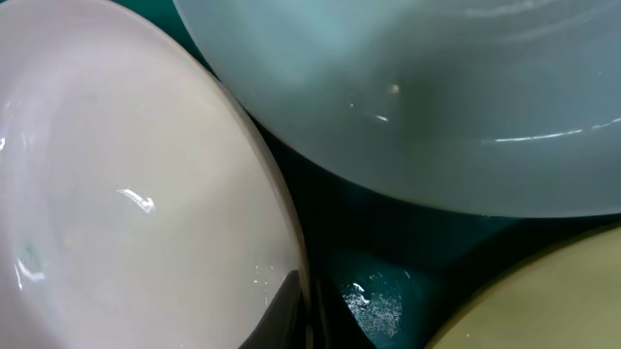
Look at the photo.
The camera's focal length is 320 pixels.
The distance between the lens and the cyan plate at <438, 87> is 9.6 cm.
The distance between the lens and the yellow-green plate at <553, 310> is 9.6 cm.
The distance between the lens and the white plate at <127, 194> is 11.7 cm.
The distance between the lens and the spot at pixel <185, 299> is 11.5 cm.
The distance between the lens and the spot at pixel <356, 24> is 9.9 cm.
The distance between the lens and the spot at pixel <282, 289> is 7.9 cm.
